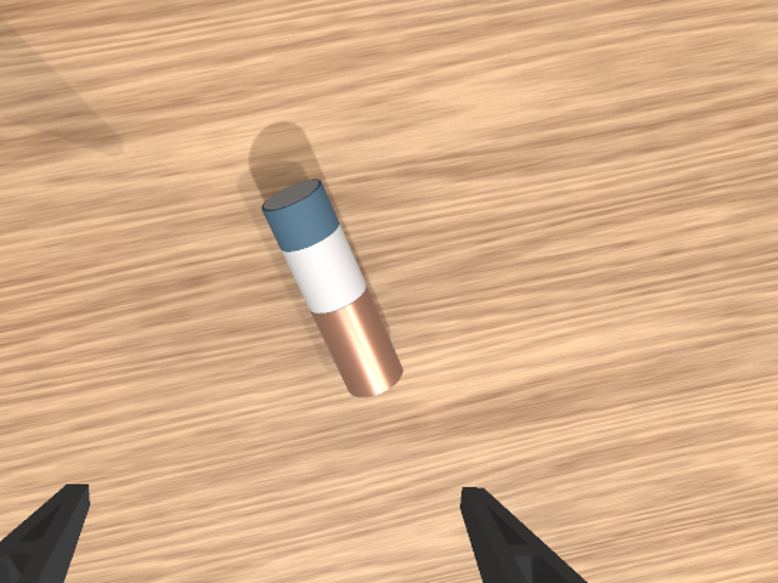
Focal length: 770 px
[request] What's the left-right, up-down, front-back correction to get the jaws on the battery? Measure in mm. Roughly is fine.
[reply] right: 15 millimetres; up: 5 millimetres; forward: 95 millimetres
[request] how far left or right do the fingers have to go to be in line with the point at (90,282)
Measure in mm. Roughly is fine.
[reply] left: 55 millimetres
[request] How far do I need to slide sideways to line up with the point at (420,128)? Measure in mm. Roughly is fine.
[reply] right: 41 millimetres
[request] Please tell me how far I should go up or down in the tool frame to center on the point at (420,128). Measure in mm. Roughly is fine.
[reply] up: 46 millimetres
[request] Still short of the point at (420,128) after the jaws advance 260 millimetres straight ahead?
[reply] no
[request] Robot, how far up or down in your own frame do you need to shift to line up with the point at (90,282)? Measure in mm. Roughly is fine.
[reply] up: 3 millimetres
